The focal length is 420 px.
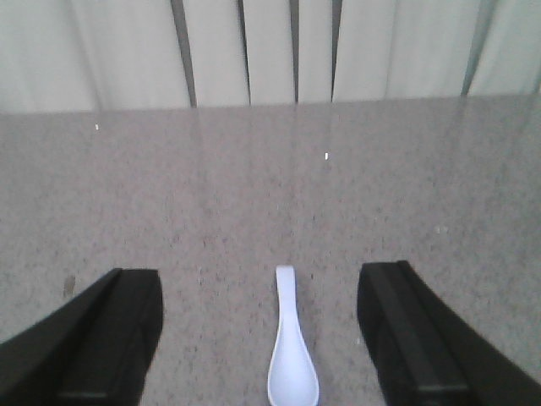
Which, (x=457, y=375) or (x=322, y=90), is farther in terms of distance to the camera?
(x=322, y=90)

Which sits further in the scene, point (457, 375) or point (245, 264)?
point (245, 264)

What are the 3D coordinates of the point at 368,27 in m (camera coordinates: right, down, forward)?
(0.167, -0.244, 0.654)

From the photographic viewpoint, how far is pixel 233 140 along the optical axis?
2.043 feet

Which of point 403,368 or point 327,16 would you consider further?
point 327,16

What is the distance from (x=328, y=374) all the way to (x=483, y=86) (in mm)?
601

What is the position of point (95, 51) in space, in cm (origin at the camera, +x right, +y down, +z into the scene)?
(-27.5, -22.2, 70.0)

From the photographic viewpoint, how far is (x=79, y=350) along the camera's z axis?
0.08 metres

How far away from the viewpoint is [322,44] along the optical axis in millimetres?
668

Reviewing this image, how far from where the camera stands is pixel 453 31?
0.67 meters

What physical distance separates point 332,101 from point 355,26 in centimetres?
12.6

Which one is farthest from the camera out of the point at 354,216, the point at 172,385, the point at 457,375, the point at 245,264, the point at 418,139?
the point at 418,139

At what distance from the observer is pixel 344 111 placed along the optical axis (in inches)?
27.28

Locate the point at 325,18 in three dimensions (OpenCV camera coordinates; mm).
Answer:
(99, -255, 645)

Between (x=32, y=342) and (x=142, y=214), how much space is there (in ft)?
1.39

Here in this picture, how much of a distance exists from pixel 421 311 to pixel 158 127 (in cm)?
62.2

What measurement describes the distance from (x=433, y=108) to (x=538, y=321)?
1.362ft

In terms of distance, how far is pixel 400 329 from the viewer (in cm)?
8.3

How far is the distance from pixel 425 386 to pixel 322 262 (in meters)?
0.35

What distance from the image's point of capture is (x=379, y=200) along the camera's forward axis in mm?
493

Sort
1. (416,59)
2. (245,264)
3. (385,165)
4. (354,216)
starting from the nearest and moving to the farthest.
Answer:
(245,264) < (354,216) < (385,165) < (416,59)

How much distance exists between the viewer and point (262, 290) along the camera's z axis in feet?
1.28

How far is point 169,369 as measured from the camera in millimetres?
330
